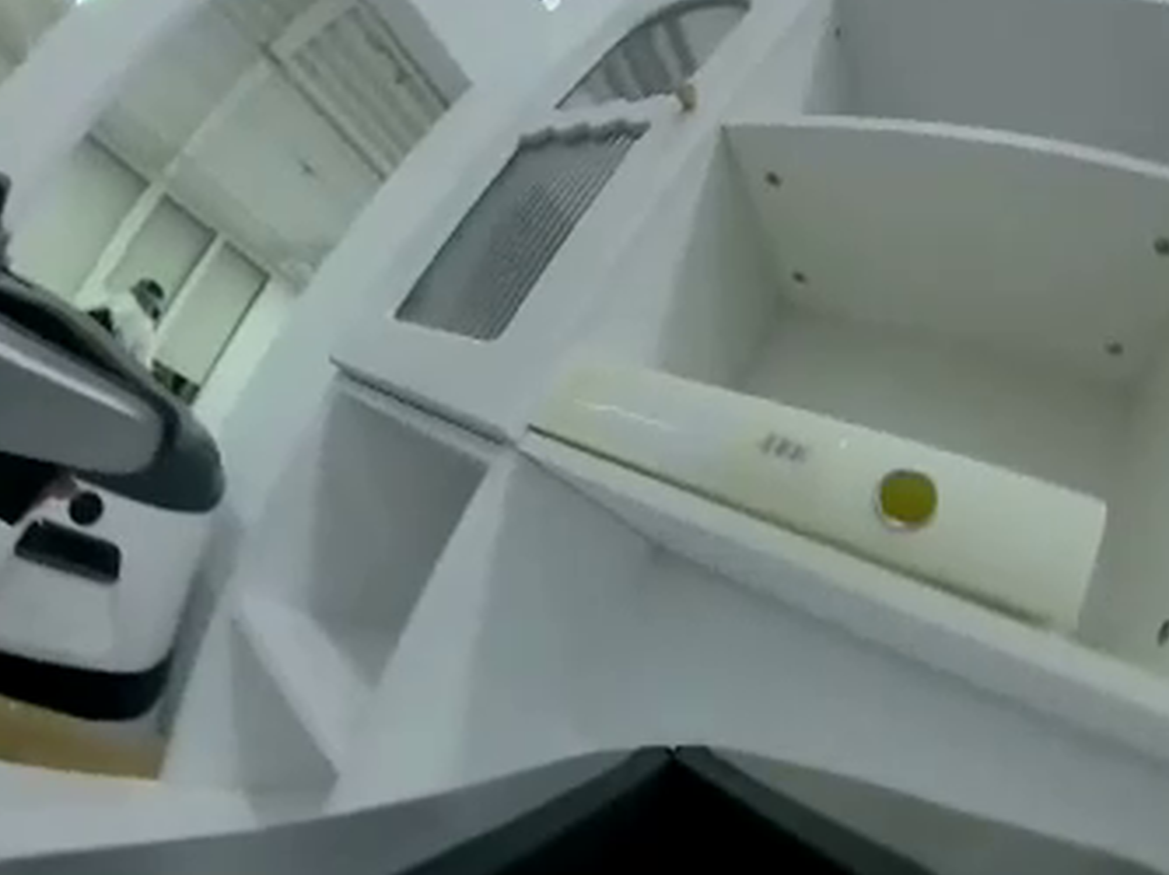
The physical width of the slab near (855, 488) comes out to 0.057m.
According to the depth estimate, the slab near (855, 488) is 0.231m from the camera.
